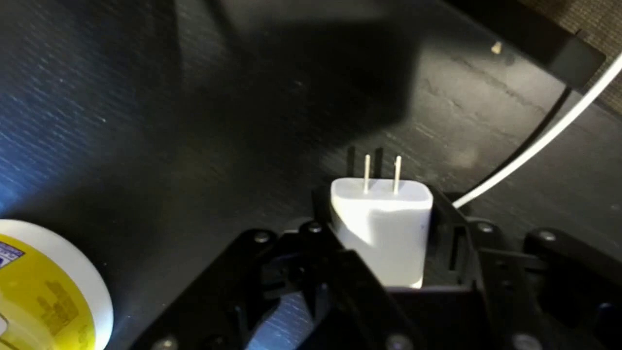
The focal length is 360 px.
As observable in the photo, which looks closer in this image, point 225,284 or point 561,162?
point 225,284

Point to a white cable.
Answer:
(534, 148)

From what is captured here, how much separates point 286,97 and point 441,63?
7.0 centimetres

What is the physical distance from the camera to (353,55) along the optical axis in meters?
0.16

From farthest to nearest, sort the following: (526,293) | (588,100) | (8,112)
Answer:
(8,112) > (588,100) > (526,293)

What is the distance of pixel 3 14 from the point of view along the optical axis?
171 mm

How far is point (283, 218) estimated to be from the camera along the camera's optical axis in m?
0.19

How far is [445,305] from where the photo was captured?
9.1cm

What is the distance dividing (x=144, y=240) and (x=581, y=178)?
225 millimetres

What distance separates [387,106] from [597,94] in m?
0.09

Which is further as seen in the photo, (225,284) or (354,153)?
(354,153)

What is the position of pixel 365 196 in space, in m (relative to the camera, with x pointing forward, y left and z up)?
(0.152, -0.022, -0.009)

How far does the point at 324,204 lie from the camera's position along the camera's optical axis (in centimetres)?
14.7

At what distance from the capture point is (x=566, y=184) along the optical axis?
164 millimetres

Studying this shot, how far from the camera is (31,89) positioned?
181 millimetres

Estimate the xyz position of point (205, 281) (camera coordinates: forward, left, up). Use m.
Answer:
(0.097, 0.029, -0.029)

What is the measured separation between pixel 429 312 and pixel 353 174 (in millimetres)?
93

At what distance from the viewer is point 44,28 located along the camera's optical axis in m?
0.17
